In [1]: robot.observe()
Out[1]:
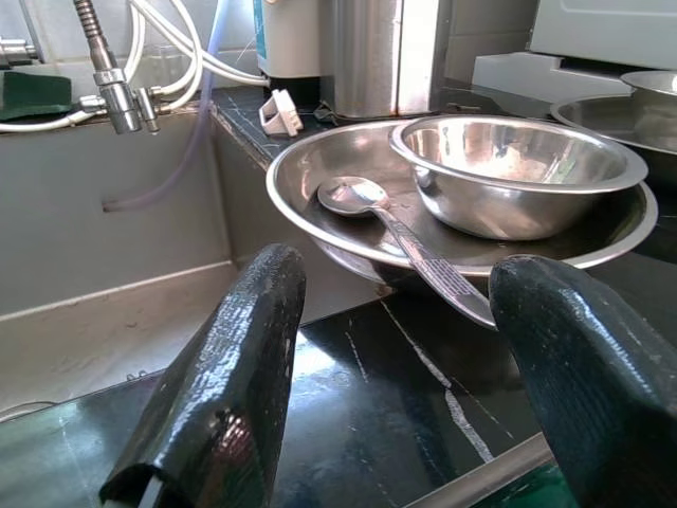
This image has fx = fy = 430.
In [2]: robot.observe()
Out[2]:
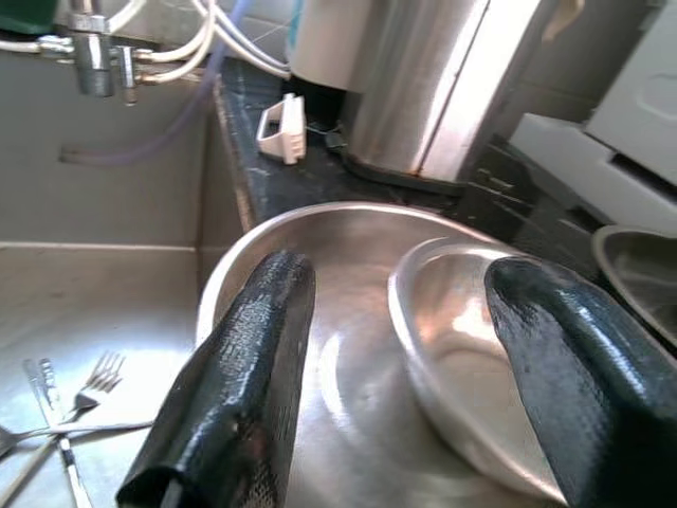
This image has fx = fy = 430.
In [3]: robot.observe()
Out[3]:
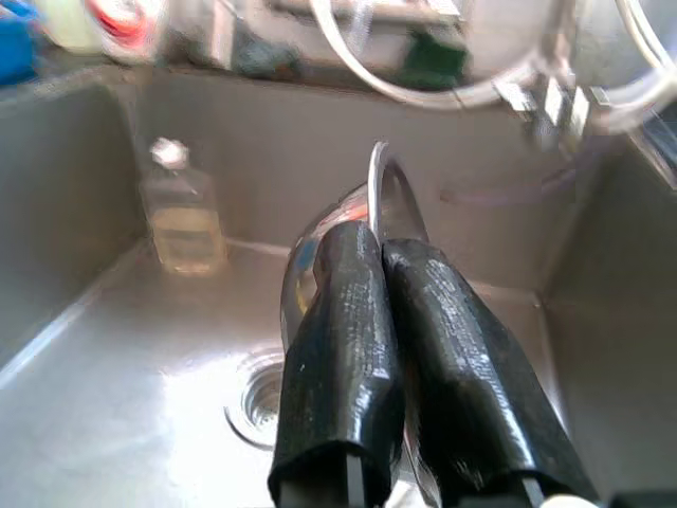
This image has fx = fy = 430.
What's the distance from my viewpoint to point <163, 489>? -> 12.6 in
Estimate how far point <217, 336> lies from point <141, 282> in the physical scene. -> 4.8 in
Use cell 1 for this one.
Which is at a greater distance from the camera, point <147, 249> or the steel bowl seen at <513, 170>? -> point <147, 249>
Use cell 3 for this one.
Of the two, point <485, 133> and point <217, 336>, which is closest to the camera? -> point <485, 133>
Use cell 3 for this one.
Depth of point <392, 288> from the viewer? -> 3.0 in
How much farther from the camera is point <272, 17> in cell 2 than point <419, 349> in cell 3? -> 15.1 in
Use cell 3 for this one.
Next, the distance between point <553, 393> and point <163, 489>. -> 14.2 in
